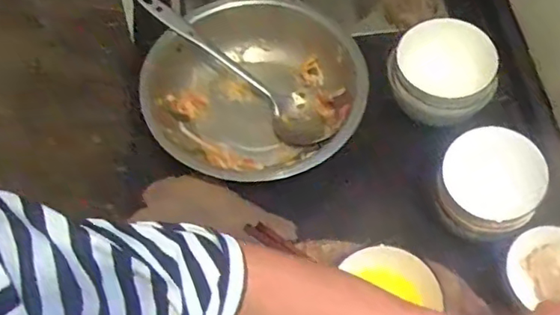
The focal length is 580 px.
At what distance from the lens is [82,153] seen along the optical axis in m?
0.69

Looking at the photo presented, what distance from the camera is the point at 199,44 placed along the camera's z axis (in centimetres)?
74.7

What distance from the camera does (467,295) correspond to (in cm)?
62.3

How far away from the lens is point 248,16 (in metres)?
0.80

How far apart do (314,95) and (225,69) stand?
12.4 cm

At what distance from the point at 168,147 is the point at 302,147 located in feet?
0.58

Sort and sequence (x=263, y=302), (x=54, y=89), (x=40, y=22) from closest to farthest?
(x=263, y=302), (x=40, y=22), (x=54, y=89)

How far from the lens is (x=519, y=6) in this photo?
116.7 cm

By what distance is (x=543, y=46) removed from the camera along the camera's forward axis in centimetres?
119.9

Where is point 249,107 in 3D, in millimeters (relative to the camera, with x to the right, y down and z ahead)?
(-41, -68, 786)

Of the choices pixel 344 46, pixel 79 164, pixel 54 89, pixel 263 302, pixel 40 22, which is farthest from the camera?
pixel 344 46

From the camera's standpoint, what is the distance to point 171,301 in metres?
0.33

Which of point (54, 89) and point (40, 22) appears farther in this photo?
point (54, 89)

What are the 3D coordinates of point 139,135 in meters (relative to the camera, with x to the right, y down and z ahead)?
(-0.159, -0.025, 0.667)

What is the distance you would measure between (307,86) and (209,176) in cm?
20.1

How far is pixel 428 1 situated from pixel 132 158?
0.51m

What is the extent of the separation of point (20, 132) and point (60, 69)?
0.12 m

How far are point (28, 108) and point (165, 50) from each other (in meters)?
0.18

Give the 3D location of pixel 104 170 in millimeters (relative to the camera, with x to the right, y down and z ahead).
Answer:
(-208, 16, 701)

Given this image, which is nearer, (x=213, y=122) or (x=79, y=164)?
(x=79, y=164)

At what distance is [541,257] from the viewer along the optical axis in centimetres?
66.0

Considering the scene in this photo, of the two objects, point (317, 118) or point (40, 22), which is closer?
point (40, 22)

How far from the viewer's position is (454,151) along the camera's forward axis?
2.063 ft
